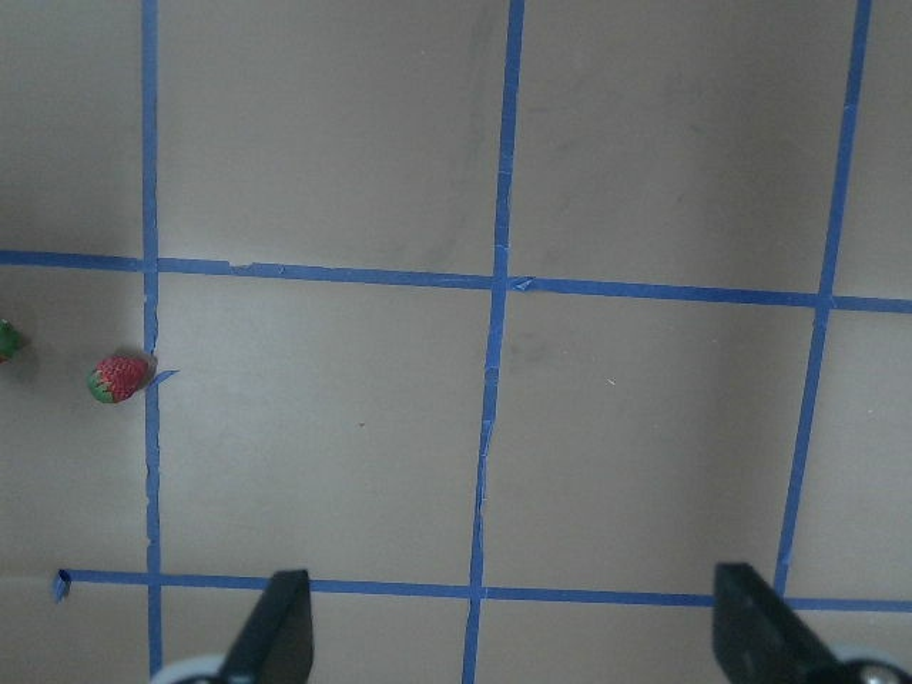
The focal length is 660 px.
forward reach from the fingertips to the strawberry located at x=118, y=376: 0.287 meters
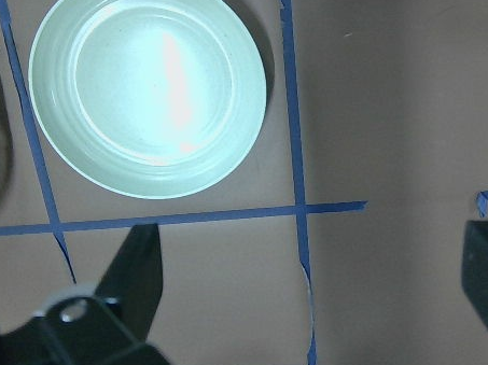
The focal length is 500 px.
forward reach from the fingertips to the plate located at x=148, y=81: 0.281 meters
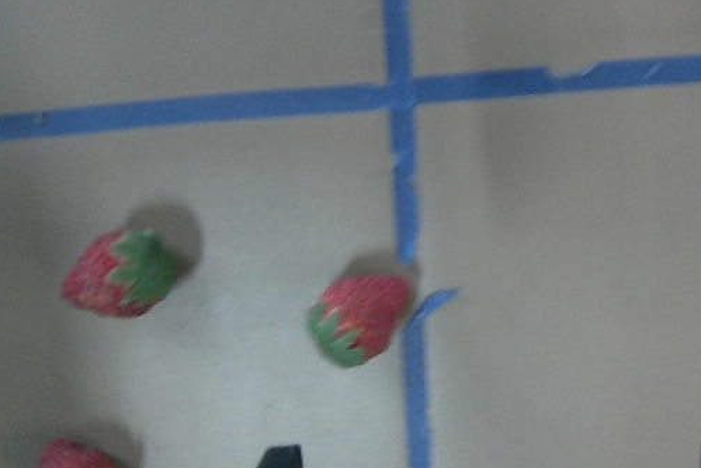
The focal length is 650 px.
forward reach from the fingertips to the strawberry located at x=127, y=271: 0.118 meters
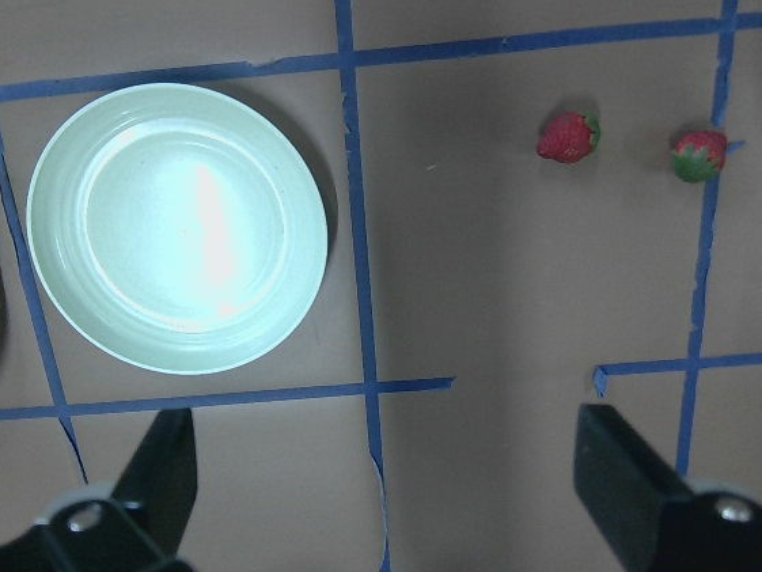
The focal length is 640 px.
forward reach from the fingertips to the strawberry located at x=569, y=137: 0.250 meters
